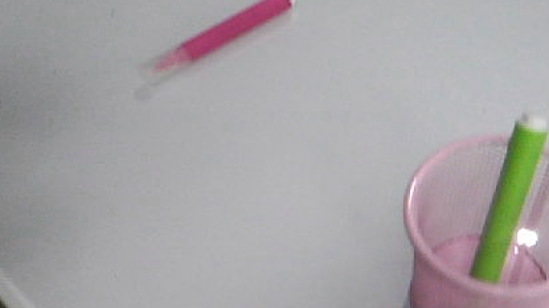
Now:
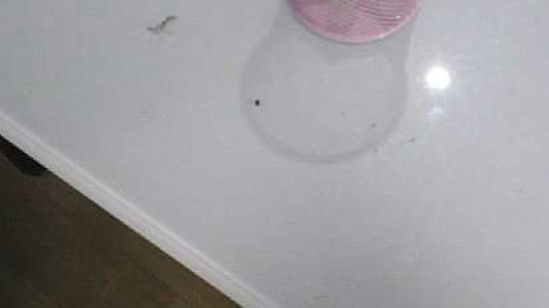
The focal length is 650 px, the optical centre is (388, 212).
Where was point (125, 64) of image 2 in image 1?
out of view
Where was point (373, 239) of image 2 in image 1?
out of view
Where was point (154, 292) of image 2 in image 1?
out of view
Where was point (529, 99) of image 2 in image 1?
out of view
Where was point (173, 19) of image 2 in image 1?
out of view
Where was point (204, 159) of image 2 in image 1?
out of view
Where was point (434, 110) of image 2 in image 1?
out of view
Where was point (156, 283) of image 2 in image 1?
out of view
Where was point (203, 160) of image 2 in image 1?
out of view
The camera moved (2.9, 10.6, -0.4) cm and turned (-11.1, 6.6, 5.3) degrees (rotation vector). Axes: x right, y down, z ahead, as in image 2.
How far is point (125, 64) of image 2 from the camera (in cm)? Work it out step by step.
Same point in image 1: out of view, so can't triangulate
Depth: about 36.9 cm
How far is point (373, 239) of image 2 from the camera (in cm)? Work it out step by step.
Same point in image 1: out of view, so can't triangulate
Depth: about 33.8 cm
